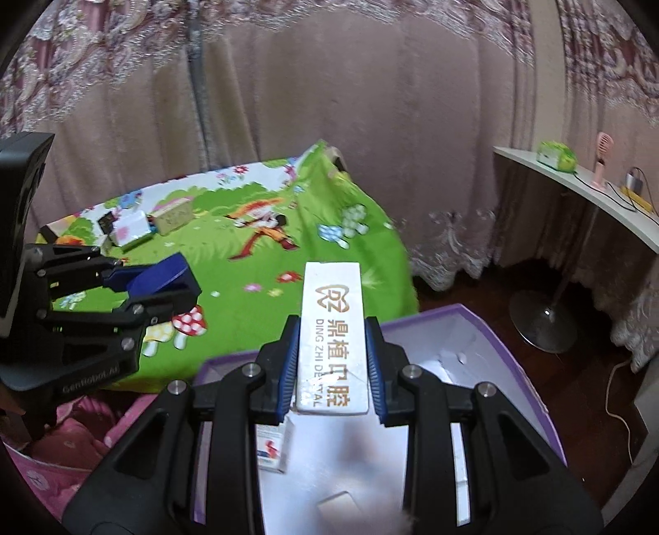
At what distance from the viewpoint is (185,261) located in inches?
5.73

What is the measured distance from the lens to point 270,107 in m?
0.612

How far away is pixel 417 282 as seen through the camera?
111.2cm

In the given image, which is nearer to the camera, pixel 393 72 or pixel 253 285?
pixel 253 285

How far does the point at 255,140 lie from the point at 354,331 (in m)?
0.714

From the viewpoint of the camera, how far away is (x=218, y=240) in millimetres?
441

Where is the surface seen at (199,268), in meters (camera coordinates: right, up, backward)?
(-0.217, -0.020, -0.371)

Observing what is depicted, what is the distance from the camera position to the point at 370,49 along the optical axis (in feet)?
1.701

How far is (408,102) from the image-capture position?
61.4 centimetres

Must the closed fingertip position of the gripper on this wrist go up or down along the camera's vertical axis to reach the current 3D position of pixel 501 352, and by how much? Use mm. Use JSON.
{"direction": "down", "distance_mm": 63}

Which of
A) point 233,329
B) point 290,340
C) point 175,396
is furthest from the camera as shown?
point 233,329

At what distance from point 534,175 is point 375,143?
2.549ft

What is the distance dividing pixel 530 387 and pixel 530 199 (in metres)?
1.091

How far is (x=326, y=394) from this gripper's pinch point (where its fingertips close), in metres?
0.042

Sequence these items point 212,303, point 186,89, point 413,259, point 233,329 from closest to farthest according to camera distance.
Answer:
point 233,329 < point 212,303 < point 186,89 < point 413,259

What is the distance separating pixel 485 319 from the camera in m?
0.932

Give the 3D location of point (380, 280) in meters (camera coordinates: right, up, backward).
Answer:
(0.061, -0.030, -0.317)

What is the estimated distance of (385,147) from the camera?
0.691 metres

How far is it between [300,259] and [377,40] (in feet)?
2.074

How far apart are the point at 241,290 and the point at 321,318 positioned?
0.241m

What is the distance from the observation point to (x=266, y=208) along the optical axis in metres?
0.549

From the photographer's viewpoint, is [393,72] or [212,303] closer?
[212,303]

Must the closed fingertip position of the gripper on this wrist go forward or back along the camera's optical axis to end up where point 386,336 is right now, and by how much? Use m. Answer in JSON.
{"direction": "forward", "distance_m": 0.128}

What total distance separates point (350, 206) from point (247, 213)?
260 mm

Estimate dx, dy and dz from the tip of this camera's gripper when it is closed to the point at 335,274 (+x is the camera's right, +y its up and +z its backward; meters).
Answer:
(0.000, 0.027, -0.001)

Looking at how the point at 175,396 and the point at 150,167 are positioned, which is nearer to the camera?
the point at 175,396

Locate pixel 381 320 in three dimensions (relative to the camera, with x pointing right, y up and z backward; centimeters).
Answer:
(5.4, -7.1, -27.4)
